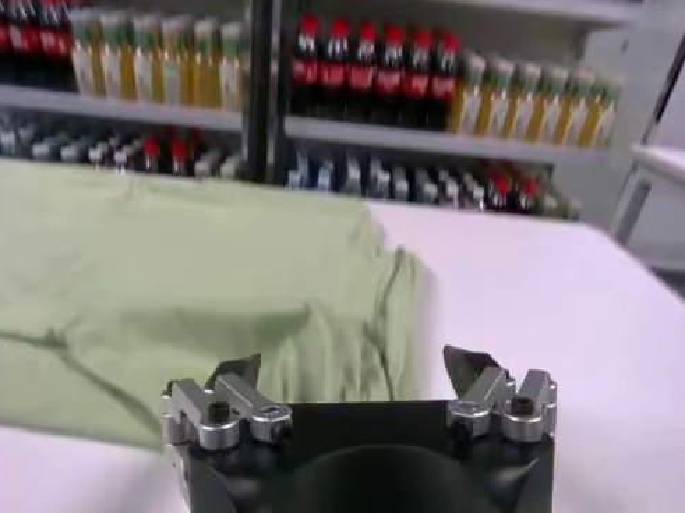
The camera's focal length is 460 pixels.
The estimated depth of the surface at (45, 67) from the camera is 1174 millimeters.
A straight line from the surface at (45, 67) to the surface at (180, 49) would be 352 millimeters long.
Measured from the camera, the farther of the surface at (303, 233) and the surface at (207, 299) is the surface at (303, 233).
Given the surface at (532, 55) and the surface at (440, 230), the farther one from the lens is the surface at (532, 55).
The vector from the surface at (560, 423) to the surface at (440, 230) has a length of 260 millimeters.
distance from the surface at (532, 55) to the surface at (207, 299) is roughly 1489 millimeters
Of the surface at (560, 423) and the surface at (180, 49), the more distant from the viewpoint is the surface at (180, 49).
